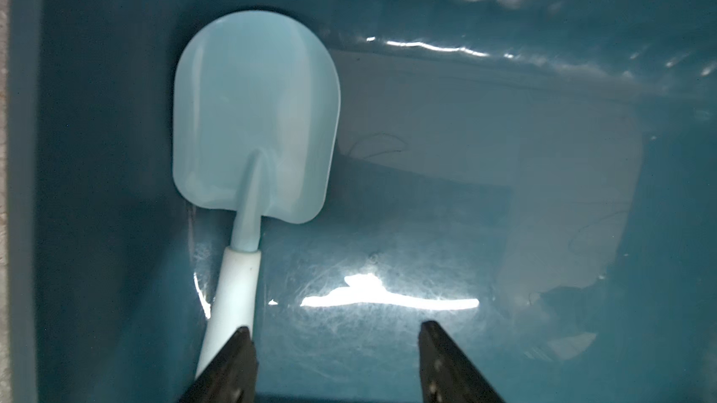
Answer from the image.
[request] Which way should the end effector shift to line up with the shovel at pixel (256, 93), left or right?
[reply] Horizontally, the shovel at pixel (256, 93) is offset from the gripper to the left.
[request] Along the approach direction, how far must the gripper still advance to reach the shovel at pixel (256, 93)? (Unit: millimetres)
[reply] The approach depth from the fingertips to the shovel at pixel (256, 93) is about 63 millimetres.
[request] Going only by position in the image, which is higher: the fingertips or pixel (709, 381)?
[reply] In the image, the fingertips appear higher than pixel (709, 381).
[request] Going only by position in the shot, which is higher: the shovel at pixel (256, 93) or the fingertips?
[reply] In the shot, the shovel at pixel (256, 93) appears higher than the fingertips.
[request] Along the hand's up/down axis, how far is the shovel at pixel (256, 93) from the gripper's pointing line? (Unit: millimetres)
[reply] In the wrist view, the vertical jog that puts the tool tip in line with the shovel at pixel (256, 93) is 61 millimetres up.
